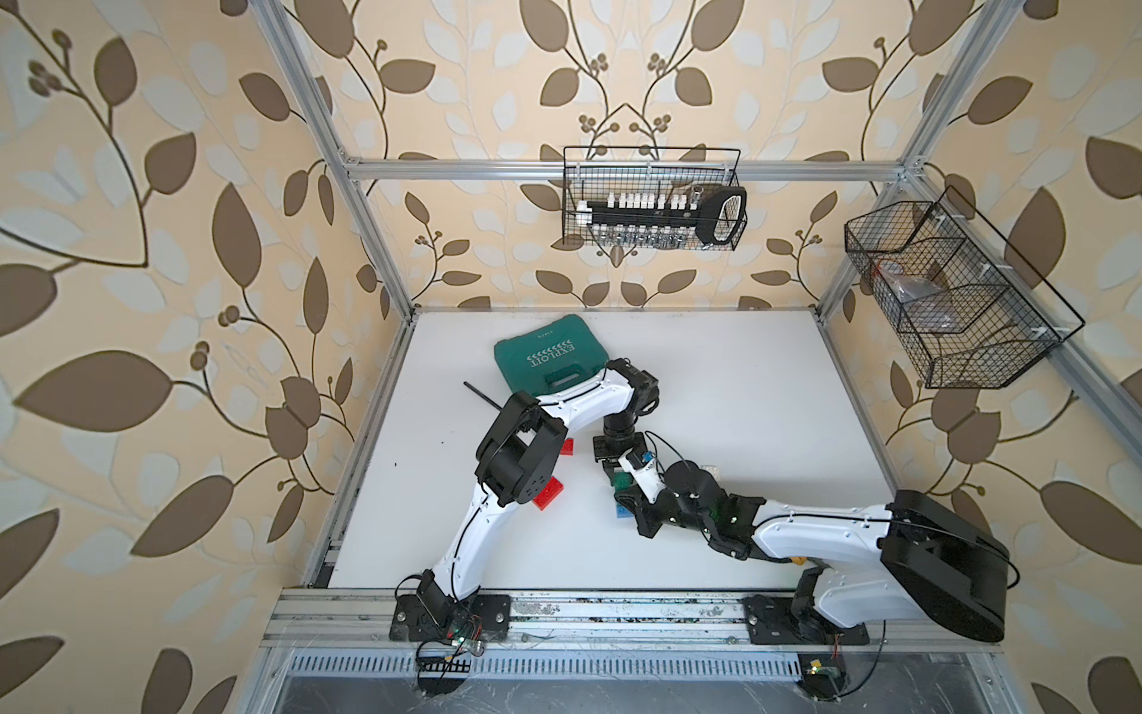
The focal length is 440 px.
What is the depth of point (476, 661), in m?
0.720
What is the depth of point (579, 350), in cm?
108.7
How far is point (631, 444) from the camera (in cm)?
82.0
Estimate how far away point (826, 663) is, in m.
0.720
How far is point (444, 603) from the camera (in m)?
0.639
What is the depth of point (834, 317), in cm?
123.4
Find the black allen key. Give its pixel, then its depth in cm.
(496, 405), 103.5 cm
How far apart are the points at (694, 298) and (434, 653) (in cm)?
100.0
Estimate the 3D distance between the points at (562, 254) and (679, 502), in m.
0.683
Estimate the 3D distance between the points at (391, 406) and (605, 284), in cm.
62.5
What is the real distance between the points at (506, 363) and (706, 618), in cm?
66.8
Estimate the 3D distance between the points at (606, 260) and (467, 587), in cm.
79.9
